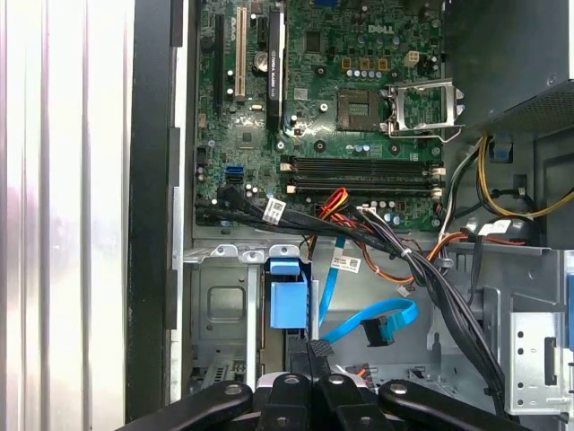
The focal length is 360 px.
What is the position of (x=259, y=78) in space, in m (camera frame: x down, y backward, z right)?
(-0.136, -0.344, -0.024)

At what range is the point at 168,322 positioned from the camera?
18.7 centimetres

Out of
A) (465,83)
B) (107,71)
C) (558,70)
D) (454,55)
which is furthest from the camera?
(454,55)

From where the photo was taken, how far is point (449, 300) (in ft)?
0.856

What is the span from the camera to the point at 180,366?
18.9 cm

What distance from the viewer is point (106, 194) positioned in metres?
0.185

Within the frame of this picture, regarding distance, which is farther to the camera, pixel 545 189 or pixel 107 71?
pixel 545 189

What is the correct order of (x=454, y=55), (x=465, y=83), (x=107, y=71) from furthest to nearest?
(x=454, y=55), (x=465, y=83), (x=107, y=71)

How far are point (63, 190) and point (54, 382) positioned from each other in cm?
10.3

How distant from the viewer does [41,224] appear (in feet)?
0.615

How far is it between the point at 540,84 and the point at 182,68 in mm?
237

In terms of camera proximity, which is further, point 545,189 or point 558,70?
point 545,189

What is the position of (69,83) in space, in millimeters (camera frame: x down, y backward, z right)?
(-73, -188, -115)

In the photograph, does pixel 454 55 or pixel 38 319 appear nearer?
pixel 38 319

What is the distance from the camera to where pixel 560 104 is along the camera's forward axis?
0.260 meters

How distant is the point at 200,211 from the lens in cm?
30.9

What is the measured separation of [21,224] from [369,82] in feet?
1.023

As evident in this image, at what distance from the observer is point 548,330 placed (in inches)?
8.27

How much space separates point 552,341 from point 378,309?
0.104m

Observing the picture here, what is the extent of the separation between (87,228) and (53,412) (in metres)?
0.101

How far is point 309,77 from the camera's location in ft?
1.150

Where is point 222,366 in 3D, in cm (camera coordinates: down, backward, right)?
(13.9, -33.4, -5.8)

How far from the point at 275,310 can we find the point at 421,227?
21.2 cm
